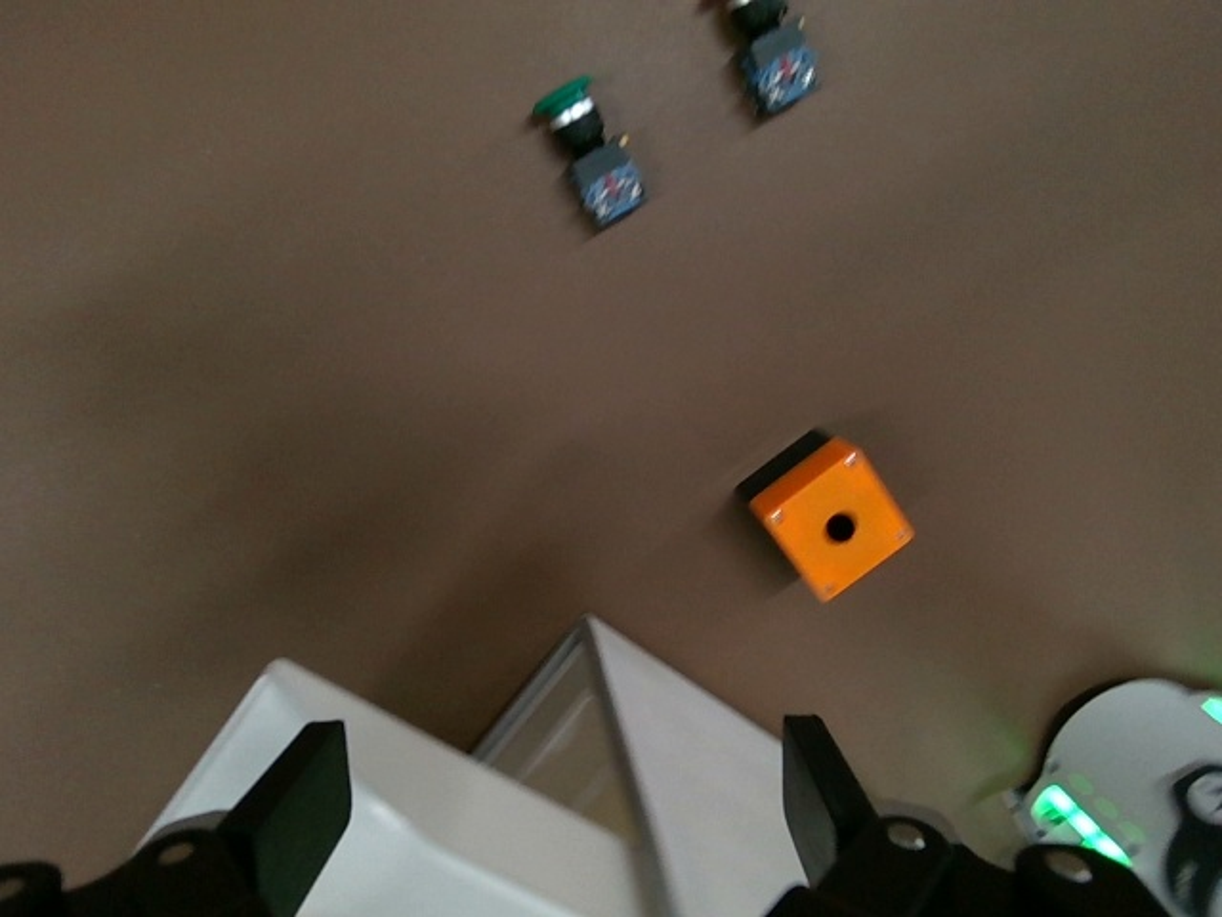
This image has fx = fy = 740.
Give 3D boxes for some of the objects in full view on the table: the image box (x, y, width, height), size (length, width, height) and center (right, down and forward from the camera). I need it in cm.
- orange box: [737, 430, 176, 172]; [8.1, 7.6, 6.1]; [14.1, 3.4, 50.0] cm

